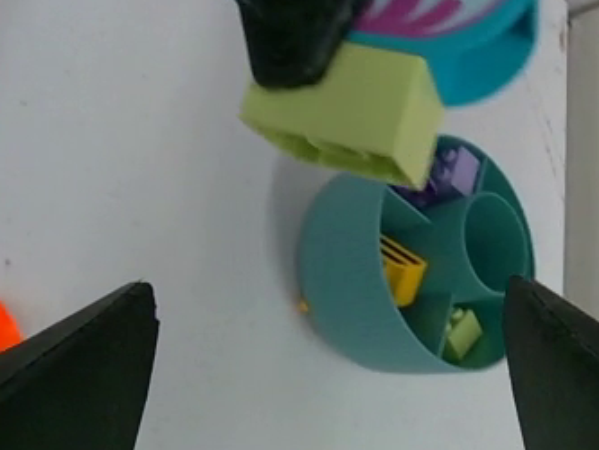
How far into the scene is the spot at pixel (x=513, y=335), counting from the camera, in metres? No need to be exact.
0.14 m
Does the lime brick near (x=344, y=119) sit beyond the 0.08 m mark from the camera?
yes
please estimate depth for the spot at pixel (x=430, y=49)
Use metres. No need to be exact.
0.12 m
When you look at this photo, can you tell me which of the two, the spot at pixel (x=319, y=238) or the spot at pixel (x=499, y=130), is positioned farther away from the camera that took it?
the spot at pixel (x=499, y=130)
